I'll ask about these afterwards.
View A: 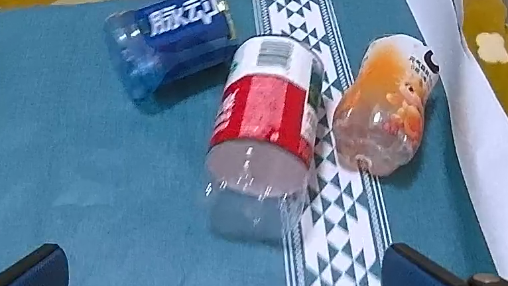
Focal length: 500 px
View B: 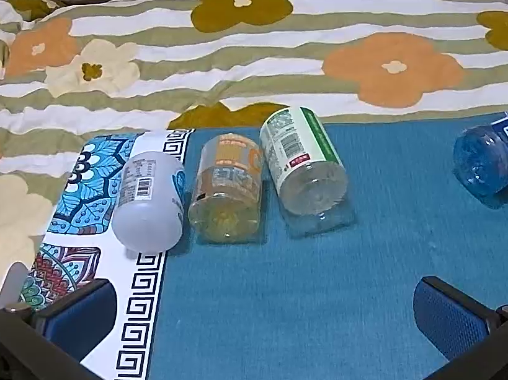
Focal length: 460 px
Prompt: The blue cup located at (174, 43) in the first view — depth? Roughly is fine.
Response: 0.33 meters.

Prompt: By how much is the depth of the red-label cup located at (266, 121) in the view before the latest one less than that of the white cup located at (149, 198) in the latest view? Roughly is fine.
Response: 0.08 meters.

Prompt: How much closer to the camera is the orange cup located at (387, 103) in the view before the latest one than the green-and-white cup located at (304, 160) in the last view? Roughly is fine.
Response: 0.08 meters.

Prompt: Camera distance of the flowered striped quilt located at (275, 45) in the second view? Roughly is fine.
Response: 0.99 meters.

